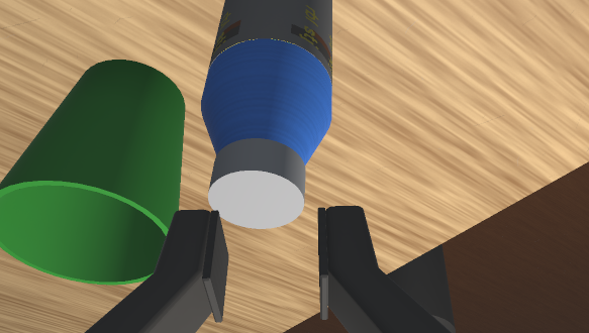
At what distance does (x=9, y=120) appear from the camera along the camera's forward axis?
0.336 metres

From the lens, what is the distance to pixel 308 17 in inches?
8.03

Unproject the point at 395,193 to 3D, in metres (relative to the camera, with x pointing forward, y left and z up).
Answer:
(0.372, -0.069, -0.018)

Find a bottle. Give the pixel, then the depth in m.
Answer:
[270, 81], 0.178 m

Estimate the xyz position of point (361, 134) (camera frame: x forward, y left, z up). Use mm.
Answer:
(331, -41, 19)

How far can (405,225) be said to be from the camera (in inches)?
15.76

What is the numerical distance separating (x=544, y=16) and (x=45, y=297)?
46.9 cm

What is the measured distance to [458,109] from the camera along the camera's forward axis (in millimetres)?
311

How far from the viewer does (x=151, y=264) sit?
0.282m

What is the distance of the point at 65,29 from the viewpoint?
0.283m

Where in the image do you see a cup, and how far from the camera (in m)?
(105, 154), 0.241 m

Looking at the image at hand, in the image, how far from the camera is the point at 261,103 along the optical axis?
0.175m

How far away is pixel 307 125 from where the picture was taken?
0.181m

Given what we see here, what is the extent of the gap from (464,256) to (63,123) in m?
1.542

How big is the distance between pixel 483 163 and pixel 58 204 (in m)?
0.251
